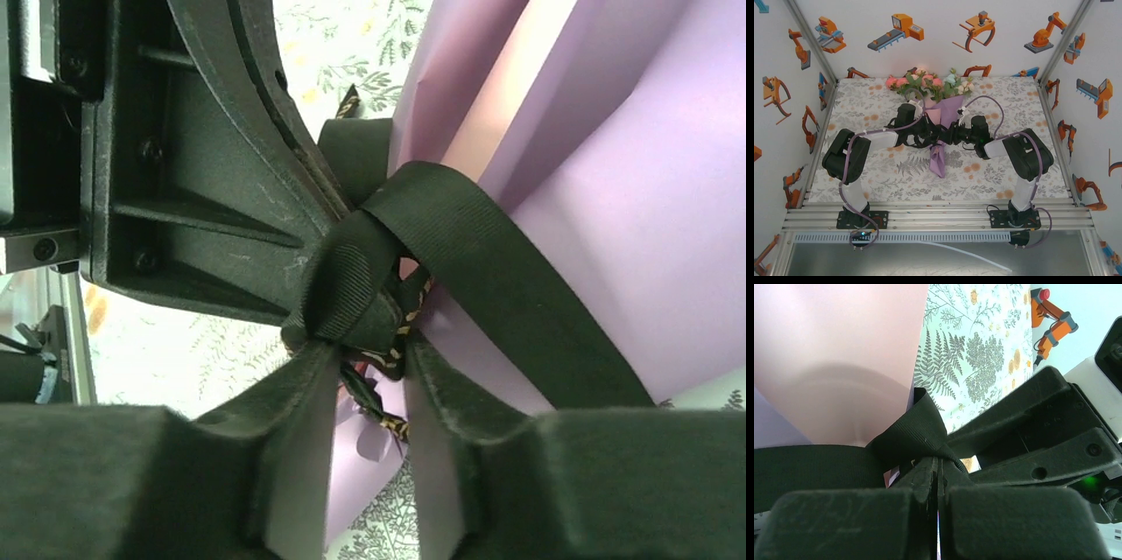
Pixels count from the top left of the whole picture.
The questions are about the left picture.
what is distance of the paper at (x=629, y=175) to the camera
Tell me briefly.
It's roughly 124 mm from the lens.
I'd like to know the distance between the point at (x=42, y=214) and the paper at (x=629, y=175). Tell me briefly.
Approximately 154 mm.
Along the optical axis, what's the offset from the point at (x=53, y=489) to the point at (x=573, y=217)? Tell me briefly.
100 mm.
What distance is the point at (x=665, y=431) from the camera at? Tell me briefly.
About 33 mm.
